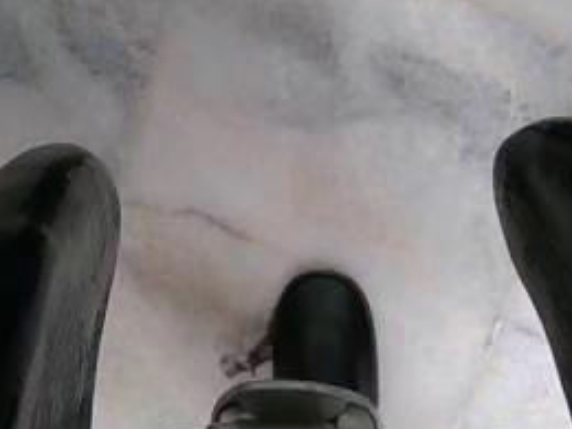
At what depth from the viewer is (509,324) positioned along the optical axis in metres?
0.626

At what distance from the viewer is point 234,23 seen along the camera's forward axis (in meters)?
0.618

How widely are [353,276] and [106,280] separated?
1.727 feet

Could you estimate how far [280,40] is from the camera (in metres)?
0.617

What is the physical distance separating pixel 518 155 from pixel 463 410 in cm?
55.7

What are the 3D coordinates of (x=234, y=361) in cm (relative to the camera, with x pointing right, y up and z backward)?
(-3.6, -10.4, -63.8)

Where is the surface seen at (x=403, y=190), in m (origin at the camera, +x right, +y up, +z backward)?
(0.081, 0.018, -0.622)

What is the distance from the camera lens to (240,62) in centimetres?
62.0

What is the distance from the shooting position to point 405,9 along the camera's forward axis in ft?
2.005

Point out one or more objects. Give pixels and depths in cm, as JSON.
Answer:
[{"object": "marble floor", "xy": [328, 82], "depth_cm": 61.8}]

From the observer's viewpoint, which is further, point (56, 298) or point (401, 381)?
point (401, 381)

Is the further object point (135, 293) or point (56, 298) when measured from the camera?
point (135, 293)

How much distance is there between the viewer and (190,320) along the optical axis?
637mm

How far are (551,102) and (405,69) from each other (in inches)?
3.89

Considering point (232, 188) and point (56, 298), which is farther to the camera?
point (232, 188)

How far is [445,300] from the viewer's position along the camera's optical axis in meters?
0.626

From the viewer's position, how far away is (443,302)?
627 mm

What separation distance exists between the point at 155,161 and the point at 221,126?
0.177 ft
